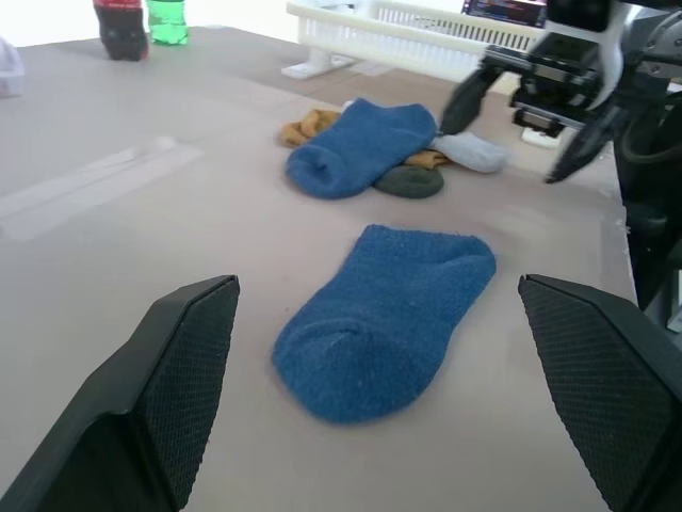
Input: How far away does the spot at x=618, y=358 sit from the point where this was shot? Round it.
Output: 0.07 metres.
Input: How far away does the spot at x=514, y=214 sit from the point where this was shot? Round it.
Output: 0.34 metres.
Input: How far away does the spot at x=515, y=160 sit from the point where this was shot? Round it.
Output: 0.43 metres.
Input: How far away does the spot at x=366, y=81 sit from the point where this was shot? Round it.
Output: 0.64 metres.
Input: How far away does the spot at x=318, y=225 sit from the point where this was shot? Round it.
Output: 0.30 metres.
